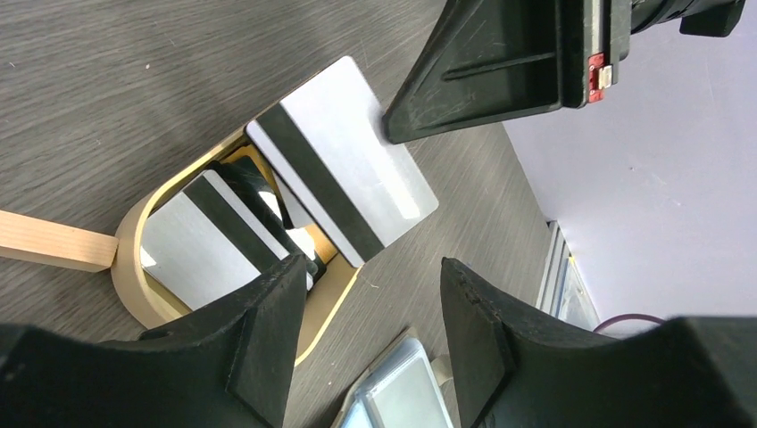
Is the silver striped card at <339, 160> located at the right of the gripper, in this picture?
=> no
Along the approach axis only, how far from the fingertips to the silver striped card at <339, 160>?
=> The forward distance from the fingertips along the tool axis to the silver striped card at <339, 160> is 4.4 cm.
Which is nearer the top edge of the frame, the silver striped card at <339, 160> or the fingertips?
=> The silver striped card at <339, 160> is nearer the top of the frame than the fingertips.
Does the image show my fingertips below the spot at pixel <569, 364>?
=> No.
